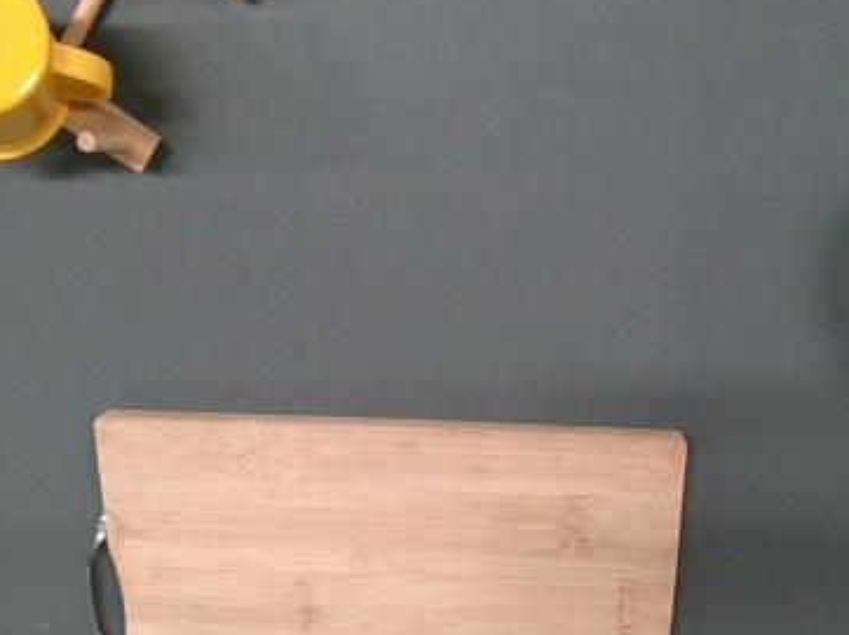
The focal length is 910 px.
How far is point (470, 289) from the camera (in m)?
0.487
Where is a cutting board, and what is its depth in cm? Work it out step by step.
Position in the image: (420, 605)
Endpoints: (122, 593), (668, 617)
Apparent size = √((668 − 122)² + (617 − 593)²) = 547 px
Actual size ≈ 32.4 cm
Depth = focal length × actual size ÷ apparent size = 910 × 32.4 ÷ 547 = 53.9 cm
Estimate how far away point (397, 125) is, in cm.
46.4
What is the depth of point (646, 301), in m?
0.482
